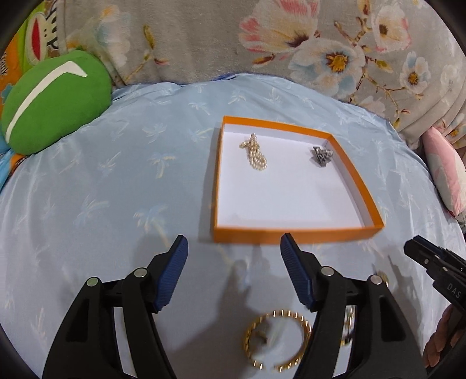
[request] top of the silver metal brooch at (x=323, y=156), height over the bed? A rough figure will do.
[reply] about 1 inch
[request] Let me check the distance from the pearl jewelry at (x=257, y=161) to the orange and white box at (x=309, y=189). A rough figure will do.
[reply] about 3 inches
